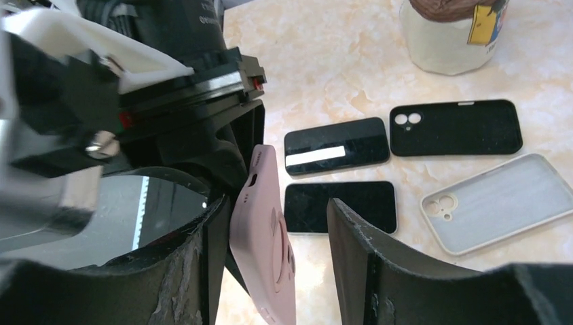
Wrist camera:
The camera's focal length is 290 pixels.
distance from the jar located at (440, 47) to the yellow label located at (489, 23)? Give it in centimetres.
5.5 centimetres

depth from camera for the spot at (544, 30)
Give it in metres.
0.407 metres

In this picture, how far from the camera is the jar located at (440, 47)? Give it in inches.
15.0 inches

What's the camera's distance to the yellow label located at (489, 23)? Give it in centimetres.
34.3 centimetres

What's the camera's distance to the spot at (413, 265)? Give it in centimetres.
7.0 centimetres

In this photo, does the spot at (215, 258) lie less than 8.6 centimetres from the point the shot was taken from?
no

